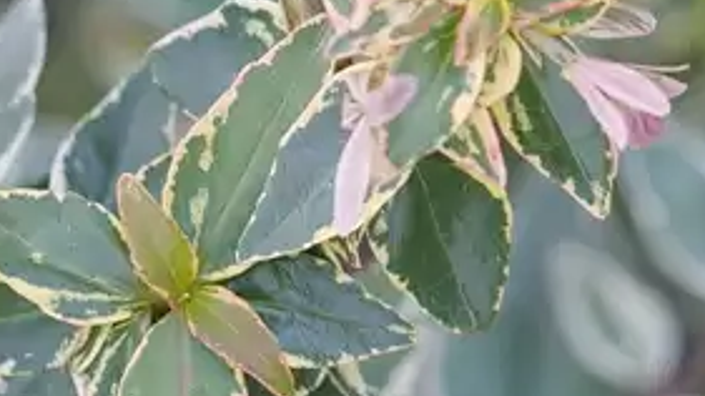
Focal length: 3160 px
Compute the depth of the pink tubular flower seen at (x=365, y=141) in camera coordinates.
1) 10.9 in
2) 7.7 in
1
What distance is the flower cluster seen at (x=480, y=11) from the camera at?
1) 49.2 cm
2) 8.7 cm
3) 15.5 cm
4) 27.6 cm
4
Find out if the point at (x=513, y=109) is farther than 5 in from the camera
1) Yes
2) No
1
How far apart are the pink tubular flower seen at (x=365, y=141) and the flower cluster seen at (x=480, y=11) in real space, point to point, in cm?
1.5 cm
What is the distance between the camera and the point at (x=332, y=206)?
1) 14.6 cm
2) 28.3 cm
2
